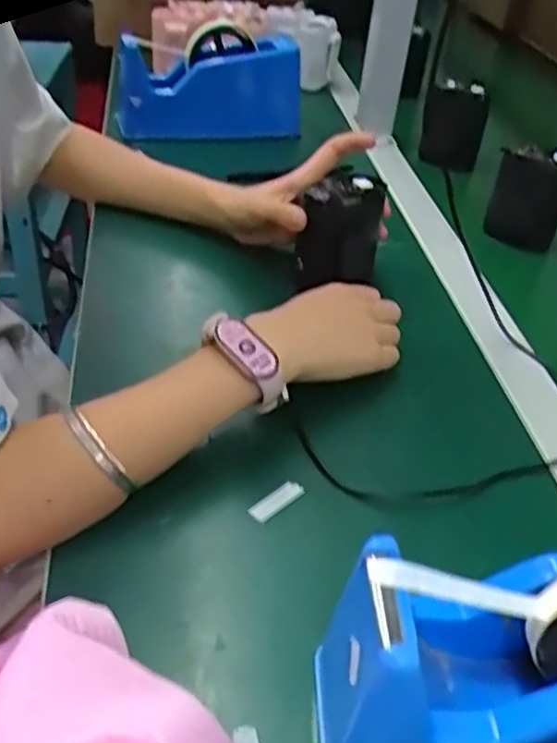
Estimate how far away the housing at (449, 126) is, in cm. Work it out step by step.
Edge pixels: (474, 82), (455, 172)
True span ≈ 10.8 cm
Span in the image = √((474 − 455)² + (172 − 82)²) = 92 px
Focal length ≈ 710 px
Distance from the camera = focal length × true span / span in the image = 710 × 10.8 / 92 = 83.3 cm
